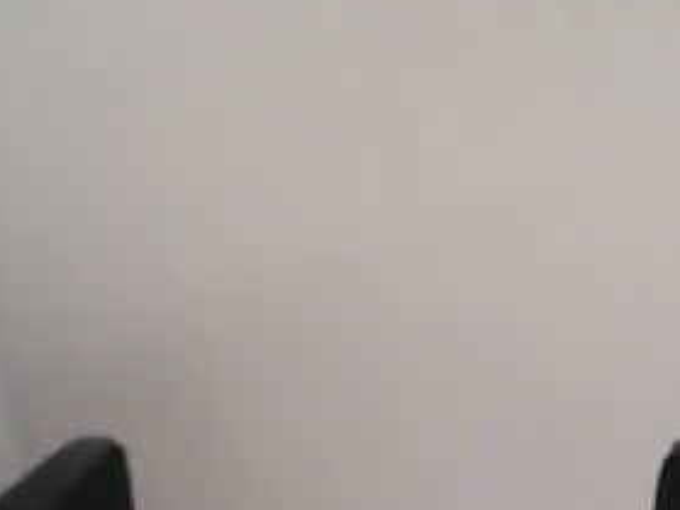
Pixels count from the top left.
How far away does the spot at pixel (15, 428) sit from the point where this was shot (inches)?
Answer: 8.6 inches
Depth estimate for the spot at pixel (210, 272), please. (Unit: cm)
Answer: 23.1 centimeters
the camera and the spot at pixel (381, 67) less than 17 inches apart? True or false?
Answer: true
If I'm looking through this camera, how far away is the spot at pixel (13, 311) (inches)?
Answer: 8.8 inches
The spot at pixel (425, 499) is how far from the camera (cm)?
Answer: 22.4 centimeters
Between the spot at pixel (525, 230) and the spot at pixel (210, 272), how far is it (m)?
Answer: 0.064 meters
